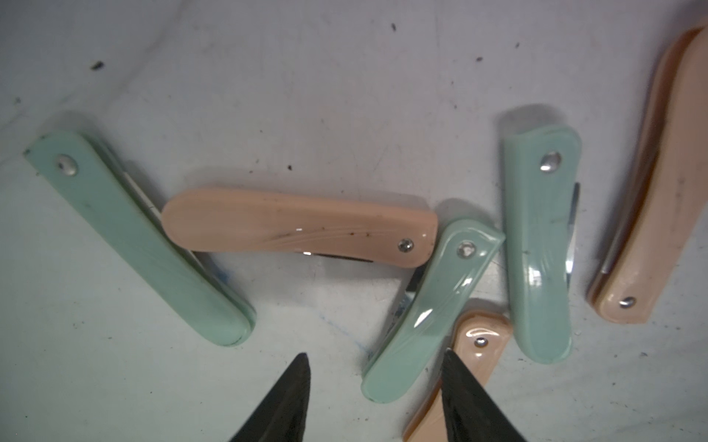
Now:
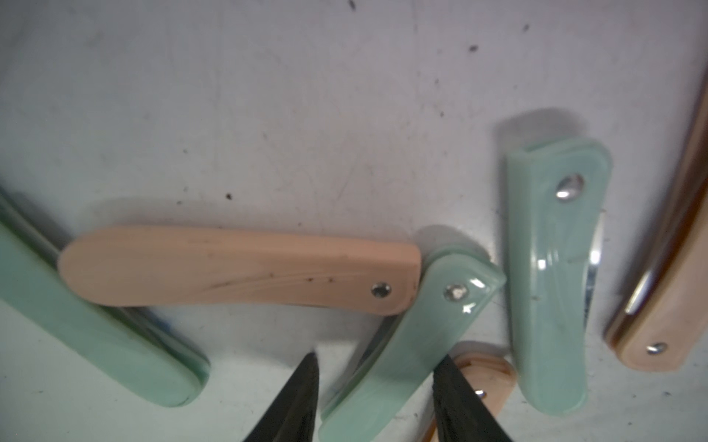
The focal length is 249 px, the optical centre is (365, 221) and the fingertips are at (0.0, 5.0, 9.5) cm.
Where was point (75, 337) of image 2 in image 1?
[158, 280]
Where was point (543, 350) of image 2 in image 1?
[534, 300]
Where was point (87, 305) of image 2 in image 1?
[172, 253]
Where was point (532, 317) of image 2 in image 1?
[524, 269]
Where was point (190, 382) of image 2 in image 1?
[243, 324]
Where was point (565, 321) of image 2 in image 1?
[551, 274]
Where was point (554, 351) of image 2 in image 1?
[543, 302]
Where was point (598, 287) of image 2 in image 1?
[579, 251]
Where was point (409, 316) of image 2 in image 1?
[431, 274]
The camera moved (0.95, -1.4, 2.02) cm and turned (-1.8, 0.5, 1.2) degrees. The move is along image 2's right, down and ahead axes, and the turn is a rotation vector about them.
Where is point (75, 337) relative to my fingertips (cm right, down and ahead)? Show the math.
In image 1: (158, 280)
Lens distortion: small
Corrected for the turn = (158, 280) rotated by (1.8, -0.5, -1.2) degrees = (157, 277)
Parallax in x = 157 - 75 = 82 px
Pixels from centre = 157 - 365 = -208 px
Depth = (focal length * move right - pixels from centre * move ahead) / parallax = (249 * 0.95 - (-208) * 2.02) / 82 = (236.55 - (-420.16)) / 82 = 656.71 / 82 = 8.0 cm
Right of the camera ~ -9.4 cm
Down from the camera ~ 3.5 cm
Offset = (right, down, depth) - fingertips = (-9.4, 3.5, 8.0) - (0.0, 5.0, 9.5) = (-9.4, -1.5, -1.5) cm
Between the fingers? no
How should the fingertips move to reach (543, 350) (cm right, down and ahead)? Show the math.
In image 1: (534, 300)
Lens distortion: small
Corrected for the turn = (534, 300) rotated by (1.8, -0.5, -1.2) degrees = (531, 288)
Parallax in y = 288 - 350 = -62 px
Pixels from centre = 288 - 221 = 67 px
Depth = (focal length * move down - pixels from centre * move ahead) / parallax = (249 * (-1.4) - 67 * 2.02) / (-62) = (-348.6 - 135.34) / (-62) = -483.94 / (-62) = 7.8 cm
Right of the camera ~ 5.6 cm
Down from the camera ~ 3.8 cm
Offset = (right, down, depth) - fingertips = (5.6, 3.8, 7.8) - (0.0, 5.0, 9.5) = (5.6, -1.2, -1.7) cm
Between the fingers? no
